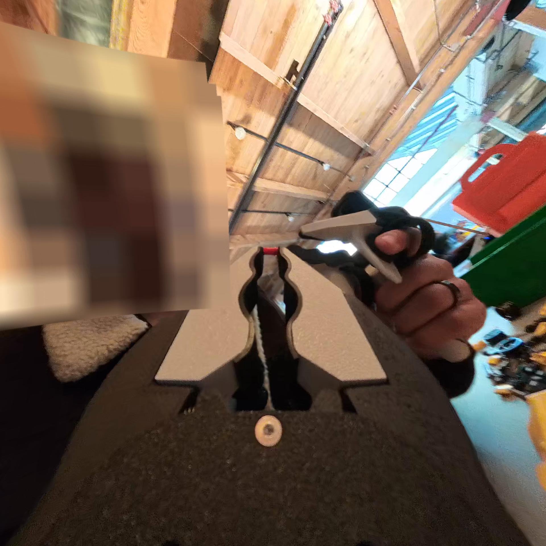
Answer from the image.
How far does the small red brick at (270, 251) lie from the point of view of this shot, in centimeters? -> Depth: 15.8 cm.
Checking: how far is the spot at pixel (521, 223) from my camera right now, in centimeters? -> The spot at pixel (521, 223) sits about 52.1 cm away.
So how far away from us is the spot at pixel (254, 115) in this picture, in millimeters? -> Maybe 2905 mm.
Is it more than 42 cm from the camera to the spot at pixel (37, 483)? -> Nope
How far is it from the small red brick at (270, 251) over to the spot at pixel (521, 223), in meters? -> They're about 0.680 m apart.
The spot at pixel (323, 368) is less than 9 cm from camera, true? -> Yep
